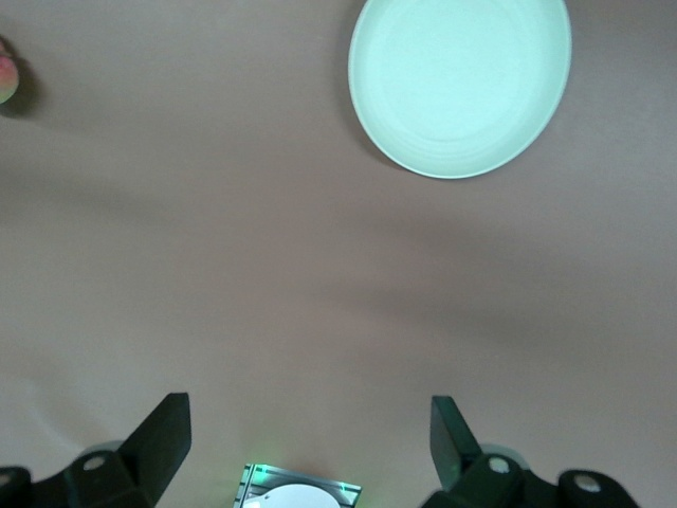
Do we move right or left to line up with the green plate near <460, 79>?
right
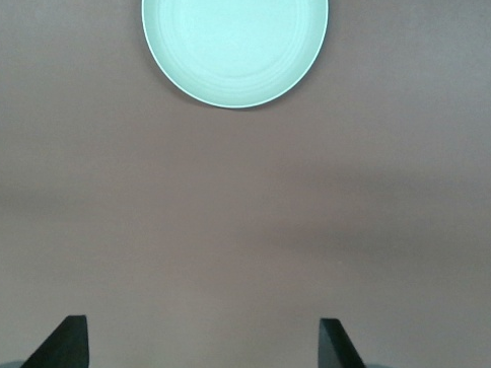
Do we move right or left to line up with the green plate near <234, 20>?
right
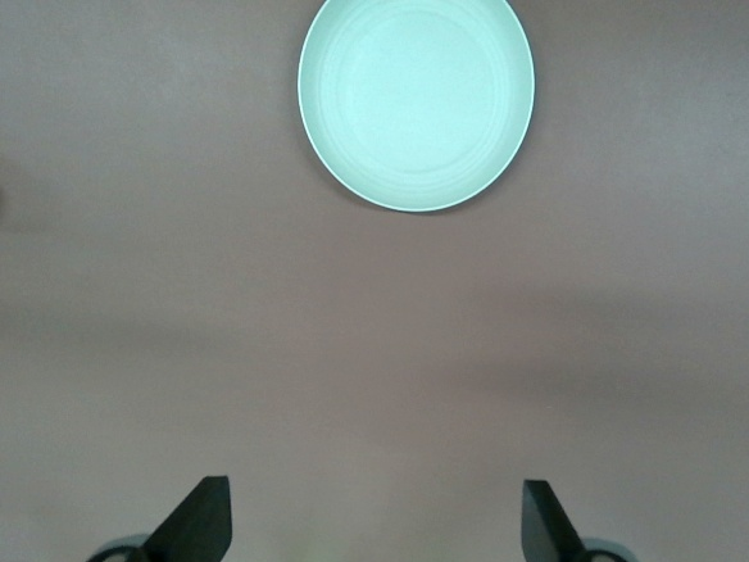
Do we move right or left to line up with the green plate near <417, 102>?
right
